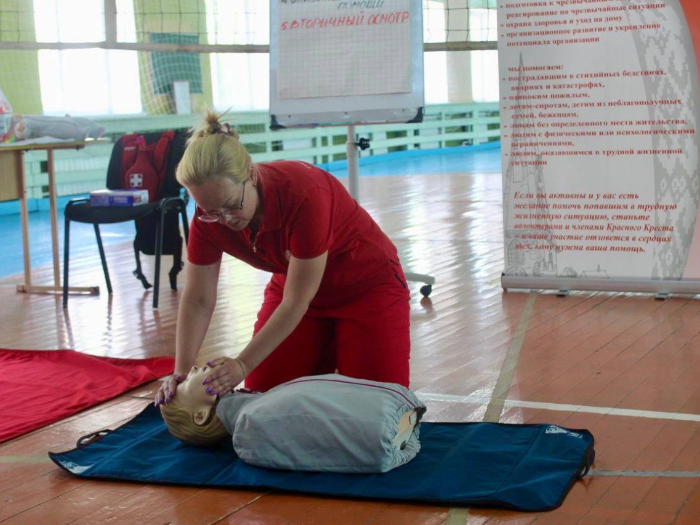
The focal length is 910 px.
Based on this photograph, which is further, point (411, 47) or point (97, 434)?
point (411, 47)

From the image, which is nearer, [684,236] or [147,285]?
[684,236]

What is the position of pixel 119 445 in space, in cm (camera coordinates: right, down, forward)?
(-64, 51, 254)

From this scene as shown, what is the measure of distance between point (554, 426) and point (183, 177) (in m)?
1.20

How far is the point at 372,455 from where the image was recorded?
2215 millimetres

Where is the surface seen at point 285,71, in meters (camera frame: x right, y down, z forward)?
(-0.31, -0.92, 4.40)

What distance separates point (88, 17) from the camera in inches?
362

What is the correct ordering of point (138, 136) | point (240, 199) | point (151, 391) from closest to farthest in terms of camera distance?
point (240, 199) < point (151, 391) < point (138, 136)

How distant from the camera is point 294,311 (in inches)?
89.5

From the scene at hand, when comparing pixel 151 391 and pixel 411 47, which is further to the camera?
pixel 411 47

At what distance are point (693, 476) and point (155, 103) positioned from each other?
9.10 meters

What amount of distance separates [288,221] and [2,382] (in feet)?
4.98

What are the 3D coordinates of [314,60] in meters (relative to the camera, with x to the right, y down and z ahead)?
(-0.17, -0.96, 4.35)

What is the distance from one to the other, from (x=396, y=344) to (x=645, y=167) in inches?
80.4

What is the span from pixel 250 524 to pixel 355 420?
36 centimetres

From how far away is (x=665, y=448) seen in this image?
7.87ft

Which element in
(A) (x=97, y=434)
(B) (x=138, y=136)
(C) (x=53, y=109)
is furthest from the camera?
(C) (x=53, y=109)

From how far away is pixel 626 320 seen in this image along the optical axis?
152 inches

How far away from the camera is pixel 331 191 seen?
7.97 ft

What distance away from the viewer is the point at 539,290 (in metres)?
4.51

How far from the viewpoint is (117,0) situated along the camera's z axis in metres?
9.82

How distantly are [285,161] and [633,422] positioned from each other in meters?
1.23

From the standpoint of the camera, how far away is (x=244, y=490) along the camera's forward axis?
223cm
